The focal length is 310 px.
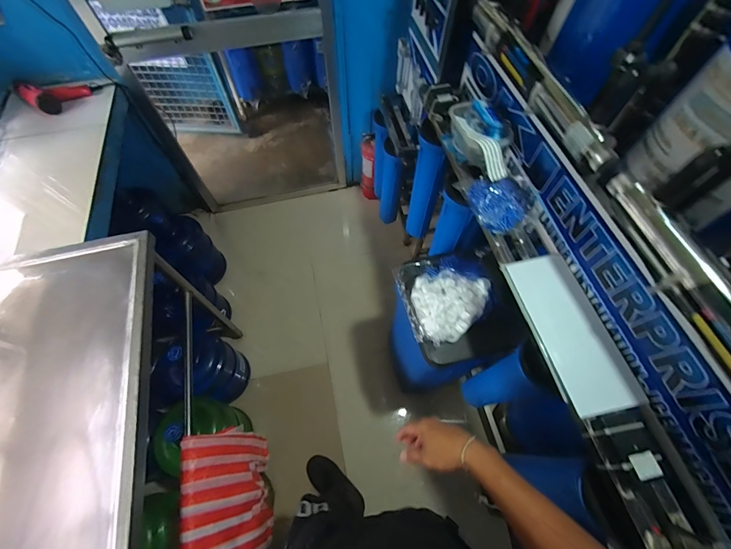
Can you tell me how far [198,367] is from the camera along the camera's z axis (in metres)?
1.168

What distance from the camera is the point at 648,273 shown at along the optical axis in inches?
19.41

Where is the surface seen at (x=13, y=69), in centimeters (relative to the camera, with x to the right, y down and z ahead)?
(-125.5, -73.1, 111.7)

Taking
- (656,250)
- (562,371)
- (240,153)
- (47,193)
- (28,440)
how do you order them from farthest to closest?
(240,153), (47,193), (28,440), (562,371), (656,250)

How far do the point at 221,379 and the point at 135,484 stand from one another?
61.8 centimetres

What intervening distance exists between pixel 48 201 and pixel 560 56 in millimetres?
1718

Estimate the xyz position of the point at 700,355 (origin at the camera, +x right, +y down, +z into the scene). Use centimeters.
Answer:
(47.9, 11.6, 44.7)

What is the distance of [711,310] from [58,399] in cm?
122.2

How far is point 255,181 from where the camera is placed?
2.312m

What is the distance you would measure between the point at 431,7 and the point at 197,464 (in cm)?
152.8

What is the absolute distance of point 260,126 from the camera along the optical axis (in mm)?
2431

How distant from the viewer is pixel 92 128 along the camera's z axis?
3.930 feet

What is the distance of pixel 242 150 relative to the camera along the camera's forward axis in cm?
226.9

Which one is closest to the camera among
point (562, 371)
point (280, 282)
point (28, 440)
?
point (562, 371)

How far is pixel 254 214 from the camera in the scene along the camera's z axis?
6.441 feet

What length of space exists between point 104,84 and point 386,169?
1.171 meters

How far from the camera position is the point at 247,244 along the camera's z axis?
1929 millimetres

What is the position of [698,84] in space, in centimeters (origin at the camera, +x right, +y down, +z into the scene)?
(49.9, -28.5, 47.0)

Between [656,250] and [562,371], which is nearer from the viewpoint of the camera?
[656,250]

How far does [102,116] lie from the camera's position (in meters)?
1.171

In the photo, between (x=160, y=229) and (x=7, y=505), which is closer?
(x=7, y=505)

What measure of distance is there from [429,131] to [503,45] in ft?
0.936

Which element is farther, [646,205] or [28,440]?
[28,440]
